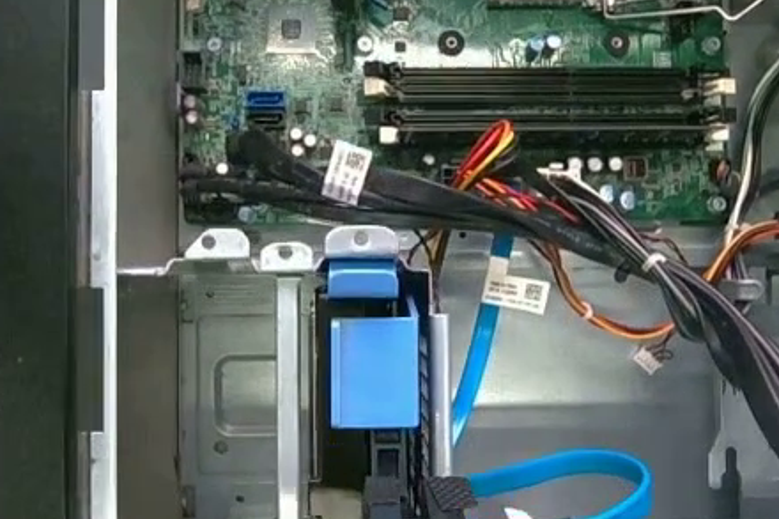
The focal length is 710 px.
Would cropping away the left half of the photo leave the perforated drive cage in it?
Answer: No
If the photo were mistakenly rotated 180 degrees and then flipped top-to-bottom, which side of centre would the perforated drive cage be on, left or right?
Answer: Right
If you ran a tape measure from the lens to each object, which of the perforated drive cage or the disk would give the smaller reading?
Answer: The disk
